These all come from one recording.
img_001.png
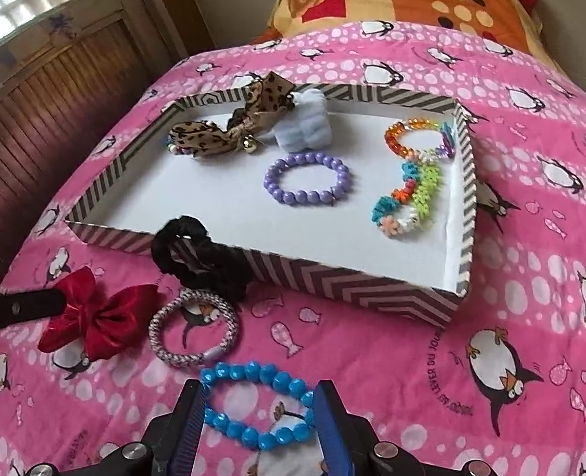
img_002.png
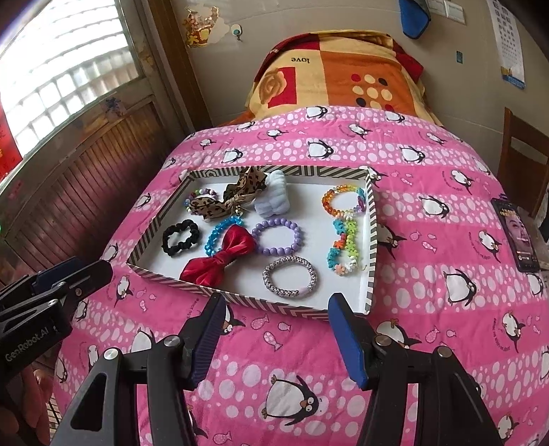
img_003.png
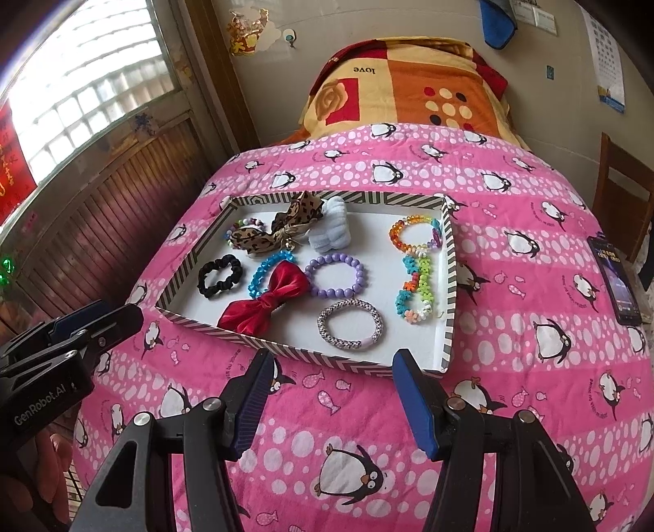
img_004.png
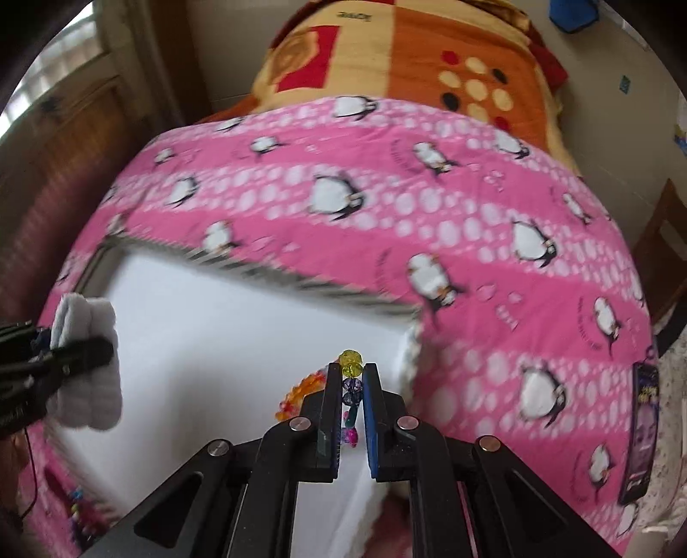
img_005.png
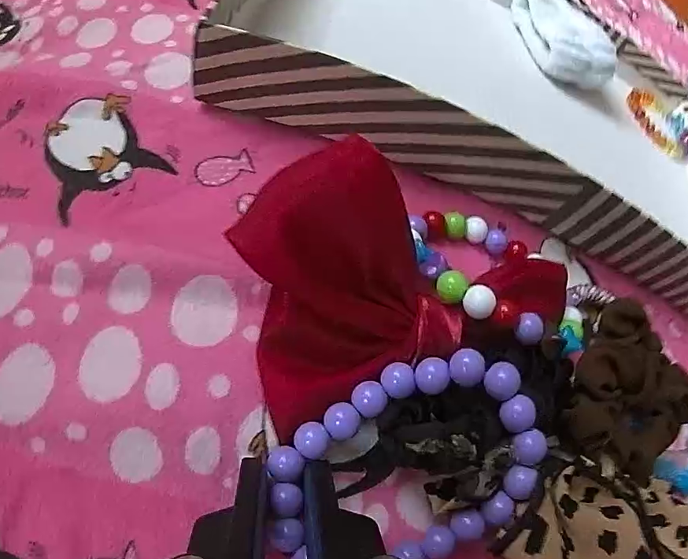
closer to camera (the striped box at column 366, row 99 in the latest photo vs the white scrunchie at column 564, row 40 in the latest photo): the striped box
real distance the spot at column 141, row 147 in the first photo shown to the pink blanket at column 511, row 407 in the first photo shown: 406 millimeters
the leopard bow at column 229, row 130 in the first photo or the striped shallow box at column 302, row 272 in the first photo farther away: the leopard bow
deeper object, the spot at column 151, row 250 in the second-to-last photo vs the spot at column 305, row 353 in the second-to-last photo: the spot at column 151, row 250 in the second-to-last photo
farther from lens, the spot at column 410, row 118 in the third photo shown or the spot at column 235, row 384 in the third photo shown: the spot at column 410, row 118 in the third photo shown
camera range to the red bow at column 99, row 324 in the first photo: 190 millimeters
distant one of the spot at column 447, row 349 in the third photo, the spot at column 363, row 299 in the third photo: the spot at column 363, row 299 in the third photo
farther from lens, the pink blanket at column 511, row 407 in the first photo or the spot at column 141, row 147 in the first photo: the spot at column 141, row 147 in the first photo
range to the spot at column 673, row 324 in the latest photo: 206 millimeters
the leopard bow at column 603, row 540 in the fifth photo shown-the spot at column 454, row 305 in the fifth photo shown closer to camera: the leopard bow at column 603, row 540 in the fifth photo shown
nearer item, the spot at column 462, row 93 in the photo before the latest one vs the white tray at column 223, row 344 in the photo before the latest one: the white tray at column 223, row 344 in the photo before the latest one
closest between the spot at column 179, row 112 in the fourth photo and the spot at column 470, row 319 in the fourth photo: the spot at column 470, row 319 in the fourth photo
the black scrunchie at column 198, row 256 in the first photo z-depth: 179 millimeters
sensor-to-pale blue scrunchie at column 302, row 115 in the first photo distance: 267 millimeters
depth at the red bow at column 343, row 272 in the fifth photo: 125 millimeters
